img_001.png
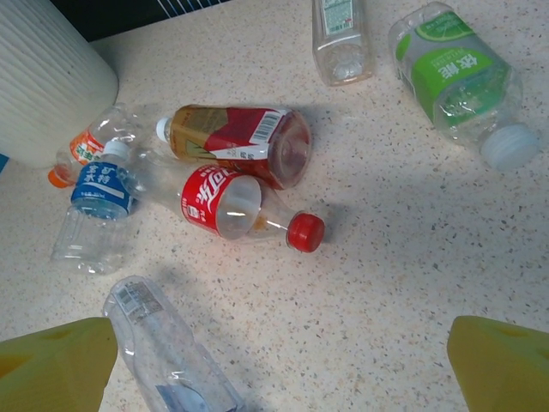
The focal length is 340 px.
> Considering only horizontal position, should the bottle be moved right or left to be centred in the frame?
left
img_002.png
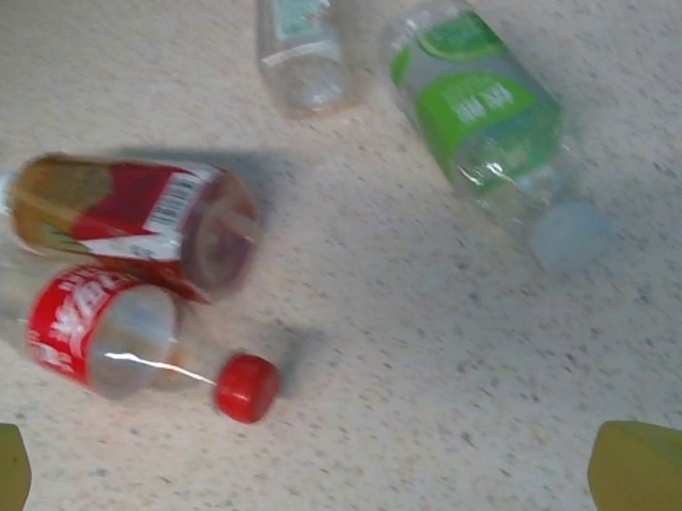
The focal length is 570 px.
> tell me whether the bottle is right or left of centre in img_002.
right
